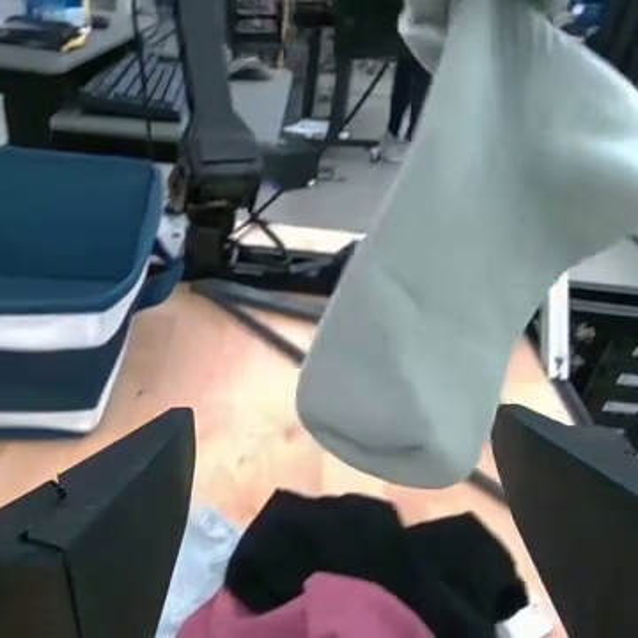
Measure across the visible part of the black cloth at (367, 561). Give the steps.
True size ≈ 16.5 cm
Edge pixels: (238, 545), (521, 582)
Size in the image = √((521 − 238)² + (582 − 545)²) = 285 px
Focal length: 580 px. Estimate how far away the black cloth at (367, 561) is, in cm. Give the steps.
Depth = focal length × true size / size in the image = 580 × 16.5 / 285 = 33.6 cm
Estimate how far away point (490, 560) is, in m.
0.326
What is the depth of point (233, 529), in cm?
37.4
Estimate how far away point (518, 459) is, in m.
0.097
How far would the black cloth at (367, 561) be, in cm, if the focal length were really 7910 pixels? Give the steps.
Depth = focal length × true size / size in the image = 7910 × 16.5 / 285 = 457.9 cm
